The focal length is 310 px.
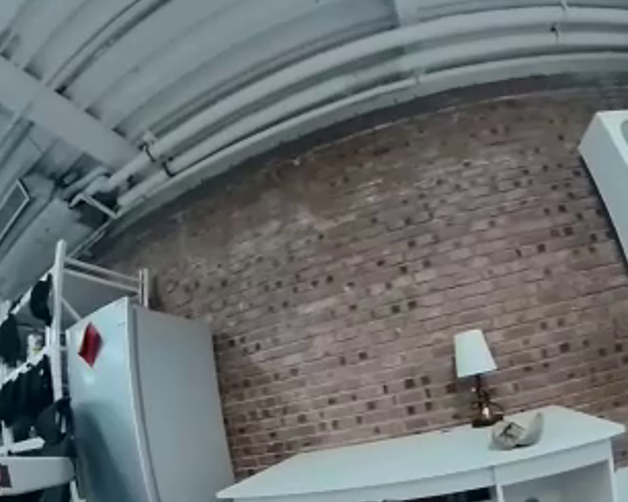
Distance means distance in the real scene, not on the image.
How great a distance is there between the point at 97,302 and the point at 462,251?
6.930 feet

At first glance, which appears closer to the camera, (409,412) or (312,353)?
(409,412)

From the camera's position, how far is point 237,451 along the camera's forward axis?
54.57 inches

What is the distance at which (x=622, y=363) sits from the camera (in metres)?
0.844

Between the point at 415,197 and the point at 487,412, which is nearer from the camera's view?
the point at 487,412

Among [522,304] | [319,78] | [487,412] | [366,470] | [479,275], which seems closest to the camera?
[366,470]

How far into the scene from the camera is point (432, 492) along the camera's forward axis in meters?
0.550

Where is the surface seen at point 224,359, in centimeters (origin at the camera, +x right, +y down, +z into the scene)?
(-49.7, 55.7, 160.8)

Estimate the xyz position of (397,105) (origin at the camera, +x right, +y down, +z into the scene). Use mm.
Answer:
(442, -861, 1790)

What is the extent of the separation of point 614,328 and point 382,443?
3.772 feet

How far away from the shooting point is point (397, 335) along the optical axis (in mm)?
1294

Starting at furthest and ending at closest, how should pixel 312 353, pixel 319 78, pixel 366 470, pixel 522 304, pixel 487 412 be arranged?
1. pixel 319 78
2. pixel 312 353
3. pixel 522 304
4. pixel 487 412
5. pixel 366 470

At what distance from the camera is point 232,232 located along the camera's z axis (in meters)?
1.886

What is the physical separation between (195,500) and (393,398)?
975 mm

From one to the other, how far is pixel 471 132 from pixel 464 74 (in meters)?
0.347

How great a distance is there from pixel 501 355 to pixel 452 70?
1495 millimetres

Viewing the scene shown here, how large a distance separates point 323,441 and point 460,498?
0.673m

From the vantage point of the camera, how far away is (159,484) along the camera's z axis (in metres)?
0.918

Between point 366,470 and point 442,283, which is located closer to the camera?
point 366,470

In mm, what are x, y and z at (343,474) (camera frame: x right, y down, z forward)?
(64, 645, 745)

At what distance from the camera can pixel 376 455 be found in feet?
2.897

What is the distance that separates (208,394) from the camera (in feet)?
4.636

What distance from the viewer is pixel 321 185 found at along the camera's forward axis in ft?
5.765
